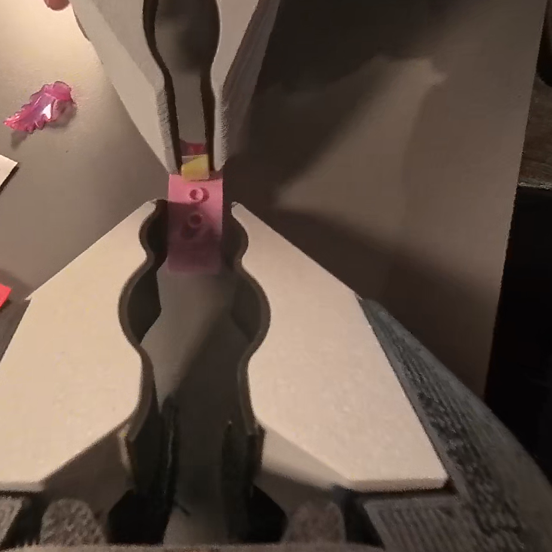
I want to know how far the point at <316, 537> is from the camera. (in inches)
2.4in.

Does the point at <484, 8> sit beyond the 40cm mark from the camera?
No.

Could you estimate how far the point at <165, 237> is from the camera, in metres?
0.129m.

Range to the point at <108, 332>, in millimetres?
84mm.

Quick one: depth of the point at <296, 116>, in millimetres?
183mm.

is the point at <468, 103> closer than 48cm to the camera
Yes.

